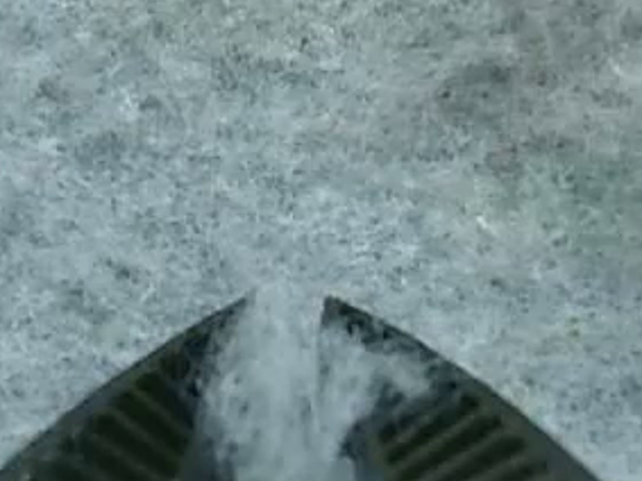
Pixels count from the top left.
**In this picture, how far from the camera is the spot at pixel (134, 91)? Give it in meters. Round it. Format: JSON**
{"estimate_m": 0.14}

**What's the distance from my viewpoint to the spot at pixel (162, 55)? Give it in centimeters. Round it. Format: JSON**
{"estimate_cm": 14}

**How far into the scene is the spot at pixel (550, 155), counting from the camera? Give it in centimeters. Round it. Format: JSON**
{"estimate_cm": 14}

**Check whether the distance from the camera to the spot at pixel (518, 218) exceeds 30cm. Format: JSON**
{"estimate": false}

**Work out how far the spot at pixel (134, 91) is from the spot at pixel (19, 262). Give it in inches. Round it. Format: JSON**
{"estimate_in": 1}

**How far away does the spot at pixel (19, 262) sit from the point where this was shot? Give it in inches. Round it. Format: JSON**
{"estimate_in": 5}

